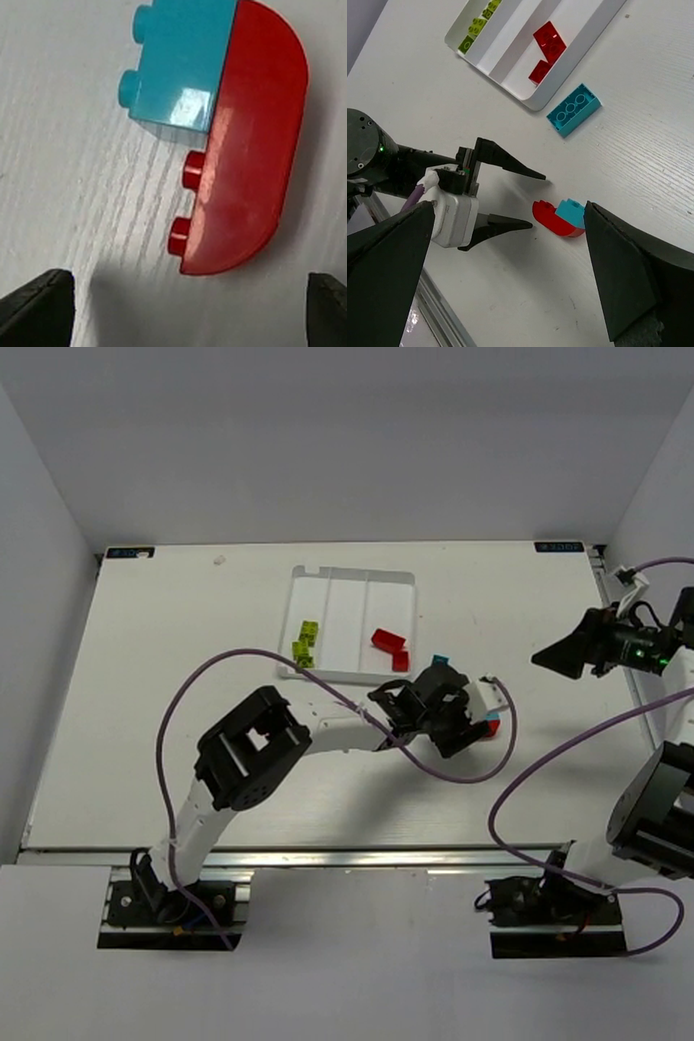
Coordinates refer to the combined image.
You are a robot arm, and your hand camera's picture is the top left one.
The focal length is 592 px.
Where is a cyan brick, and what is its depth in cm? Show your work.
Pixel: (182, 65)
Edge pixels: (141, 48), (223, 66)
Apparent span = sqrt((223 - 141)**2 + (66 - 48)**2) = 84 px
True span ~ 2.0 cm
Depth = focal length * true span / apparent span = 592 * 2.0 / 84 = 14.1 cm
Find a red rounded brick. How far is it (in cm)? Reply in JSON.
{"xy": [247, 140], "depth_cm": 13.1}
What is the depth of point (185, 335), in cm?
16.2
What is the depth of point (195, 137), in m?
0.15
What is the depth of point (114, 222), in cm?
16.6
